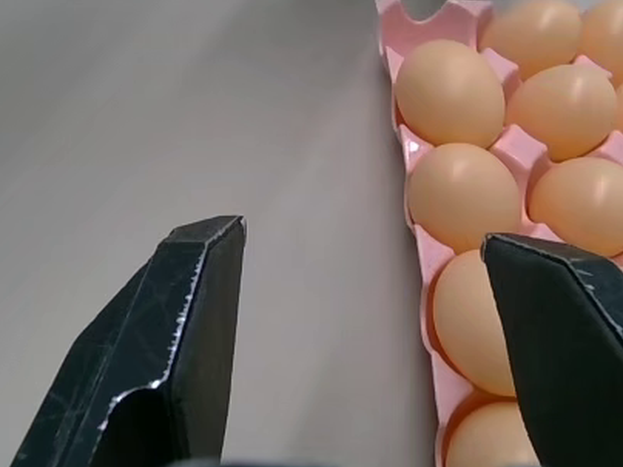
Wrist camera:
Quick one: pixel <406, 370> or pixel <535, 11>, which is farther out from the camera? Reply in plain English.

Pixel <535, 11> is further.

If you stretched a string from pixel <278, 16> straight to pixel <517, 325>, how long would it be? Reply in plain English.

That's roughly 242 mm.

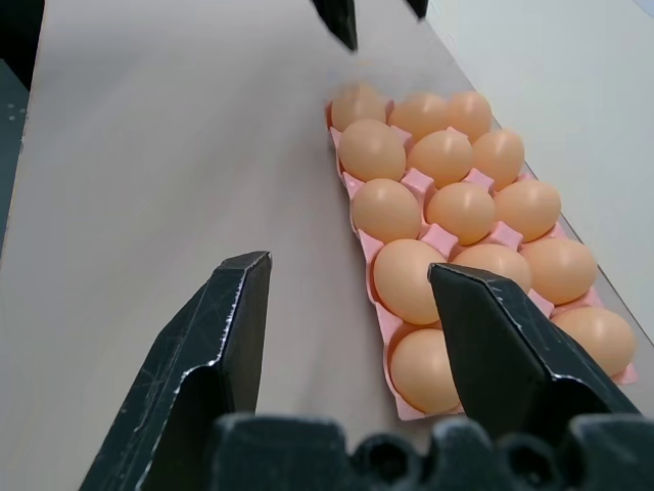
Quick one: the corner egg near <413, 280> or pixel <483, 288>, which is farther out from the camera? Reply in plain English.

The corner egg near <413, 280> is further.

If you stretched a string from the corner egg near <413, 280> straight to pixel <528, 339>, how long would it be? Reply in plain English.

That's roughly 138 mm.

